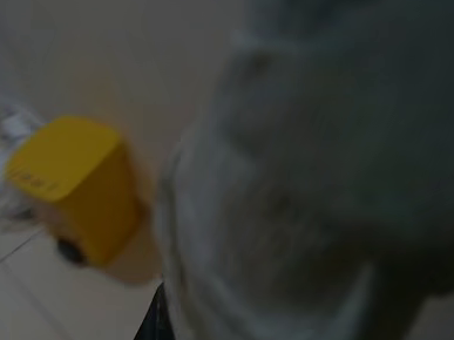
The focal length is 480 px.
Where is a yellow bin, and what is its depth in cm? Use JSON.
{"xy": [69, 171], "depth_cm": 92.8}
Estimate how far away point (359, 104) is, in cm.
4.9
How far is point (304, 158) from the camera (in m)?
0.052
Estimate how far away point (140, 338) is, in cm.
8.3
